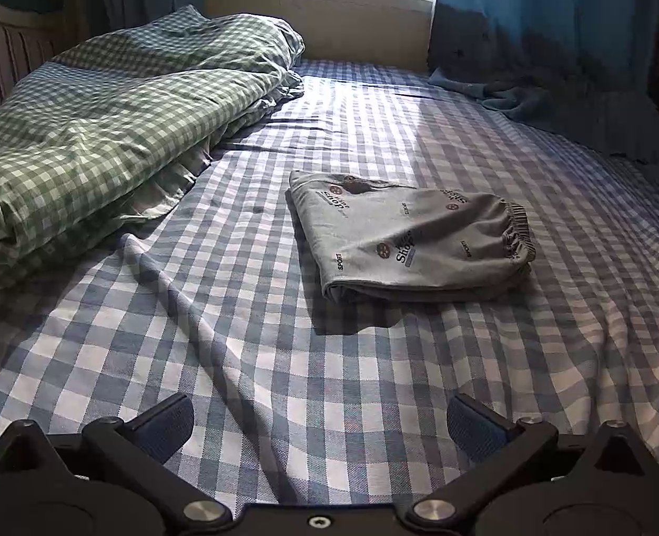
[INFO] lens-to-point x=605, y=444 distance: 0.071 meters.
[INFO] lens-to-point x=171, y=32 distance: 0.796 meters.
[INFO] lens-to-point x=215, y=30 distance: 0.798 meters.
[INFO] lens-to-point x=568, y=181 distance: 0.732 meters.
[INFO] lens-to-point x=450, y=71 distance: 1.211 meters.
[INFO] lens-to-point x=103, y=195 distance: 0.398 meters.
